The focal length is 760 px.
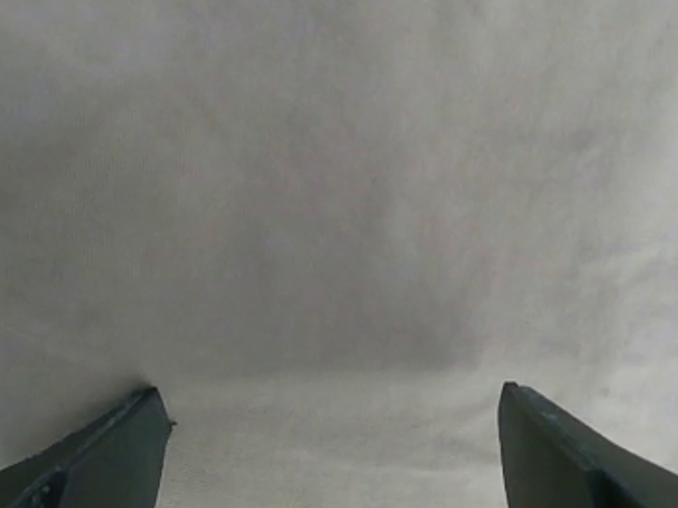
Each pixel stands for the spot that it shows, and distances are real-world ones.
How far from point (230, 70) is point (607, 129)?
0.086 metres

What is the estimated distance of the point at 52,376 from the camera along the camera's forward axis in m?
0.144

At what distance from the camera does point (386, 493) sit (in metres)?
0.171

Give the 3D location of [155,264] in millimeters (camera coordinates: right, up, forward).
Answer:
(-36, -2, 147)

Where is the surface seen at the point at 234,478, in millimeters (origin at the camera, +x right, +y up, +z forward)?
(-23, -48, 159)

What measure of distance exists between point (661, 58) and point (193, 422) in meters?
0.132

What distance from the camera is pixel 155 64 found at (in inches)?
5.57

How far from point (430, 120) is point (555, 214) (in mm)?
38

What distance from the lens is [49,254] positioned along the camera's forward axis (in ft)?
0.462

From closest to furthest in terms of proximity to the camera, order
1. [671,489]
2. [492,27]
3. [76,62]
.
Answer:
[671,489], [76,62], [492,27]

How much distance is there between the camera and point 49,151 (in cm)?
13.8

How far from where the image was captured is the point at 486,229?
0.550ft

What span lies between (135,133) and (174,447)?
0.208 feet

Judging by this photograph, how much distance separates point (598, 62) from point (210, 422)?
0.115m

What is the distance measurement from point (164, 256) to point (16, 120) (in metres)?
0.036

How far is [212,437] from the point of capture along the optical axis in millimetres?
156

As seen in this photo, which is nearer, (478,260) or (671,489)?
(671,489)

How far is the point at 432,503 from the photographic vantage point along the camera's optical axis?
0.175 meters

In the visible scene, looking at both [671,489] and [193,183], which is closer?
[671,489]

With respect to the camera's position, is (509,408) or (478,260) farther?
(478,260)

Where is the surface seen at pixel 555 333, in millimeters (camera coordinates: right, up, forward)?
(51, -19, 178)

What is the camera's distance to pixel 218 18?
14.4 cm

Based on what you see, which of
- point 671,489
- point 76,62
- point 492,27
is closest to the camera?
point 671,489
